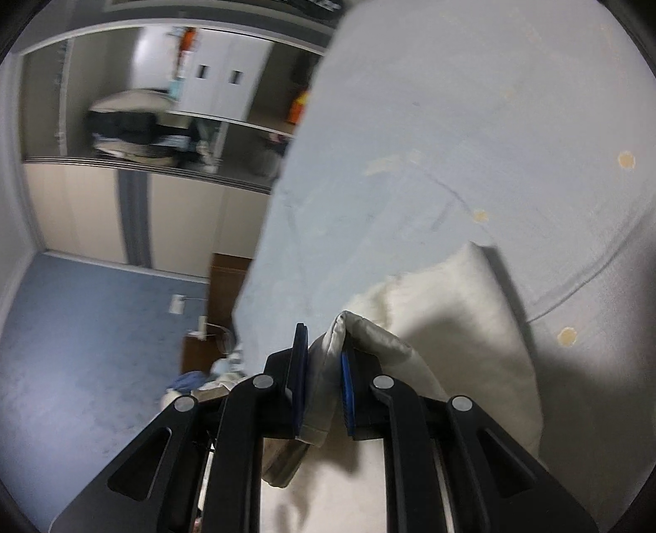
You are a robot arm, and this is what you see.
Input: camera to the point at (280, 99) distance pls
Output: 138.8 cm.
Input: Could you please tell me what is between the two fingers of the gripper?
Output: A fold of off-white cloth is between the gripper's two fingers.
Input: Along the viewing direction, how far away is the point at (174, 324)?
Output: 159.6 cm.
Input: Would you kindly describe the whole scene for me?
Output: A black two-fingered gripper is pinching an off-white cloth over a large, wrinkled light grey fabric surface. In the background there is a blue-grey floor, a piece of brown wooden furniture, and a built-in storage unit with cream panels and shelves holding various items.
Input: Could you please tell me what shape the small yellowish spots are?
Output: The small yellowish spots are roughly round.
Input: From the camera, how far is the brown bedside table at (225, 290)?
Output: 129.2 cm.
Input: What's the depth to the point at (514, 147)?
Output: 12.8 cm.
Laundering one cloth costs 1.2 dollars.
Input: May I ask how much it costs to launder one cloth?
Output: 1.2 dollars
